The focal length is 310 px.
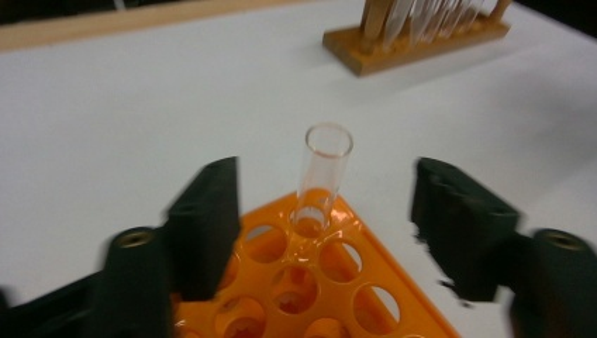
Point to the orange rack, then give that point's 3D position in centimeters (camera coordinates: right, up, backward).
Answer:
[352,296], at (2.1, -4.9, -11.7)

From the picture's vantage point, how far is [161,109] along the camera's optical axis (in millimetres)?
245

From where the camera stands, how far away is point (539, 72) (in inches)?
13.36

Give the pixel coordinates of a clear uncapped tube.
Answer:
(324, 176)

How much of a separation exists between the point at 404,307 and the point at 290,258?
47 millimetres

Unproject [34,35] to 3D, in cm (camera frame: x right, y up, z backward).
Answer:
(-28.6, 14.5, -32.9)

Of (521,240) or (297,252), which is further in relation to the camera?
(297,252)

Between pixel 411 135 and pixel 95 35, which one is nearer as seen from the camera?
pixel 411 135

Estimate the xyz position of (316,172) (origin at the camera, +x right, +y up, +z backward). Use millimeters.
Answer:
(6, -1, -99)

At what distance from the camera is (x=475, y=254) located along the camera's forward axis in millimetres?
70

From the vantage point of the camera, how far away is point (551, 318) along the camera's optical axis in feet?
0.168

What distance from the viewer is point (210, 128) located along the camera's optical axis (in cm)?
23.6

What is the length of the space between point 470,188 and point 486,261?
0.73 inches

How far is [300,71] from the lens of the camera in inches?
11.69

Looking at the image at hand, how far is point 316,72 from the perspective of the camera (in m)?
0.298

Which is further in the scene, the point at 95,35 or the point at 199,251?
the point at 95,35

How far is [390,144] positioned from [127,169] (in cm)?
19.3

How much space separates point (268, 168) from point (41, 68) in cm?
22.6

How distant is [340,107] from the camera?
0.267 m
